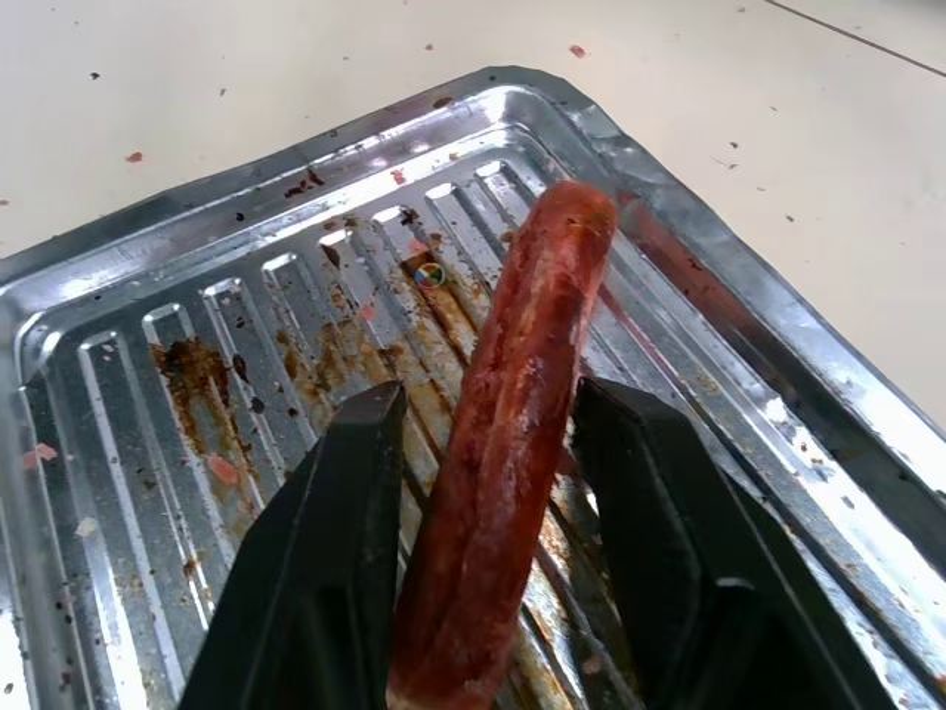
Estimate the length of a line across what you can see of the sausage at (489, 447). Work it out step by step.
Physical size ~ 1.6 cm
Edge pixels: (451, 438), (556, 464)
Apparent size = sqrt((556 - 451)**2 + (464 - 438)**2) = 108 px
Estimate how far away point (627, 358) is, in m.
0.111
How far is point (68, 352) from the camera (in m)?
0.116
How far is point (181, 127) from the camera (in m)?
0.155
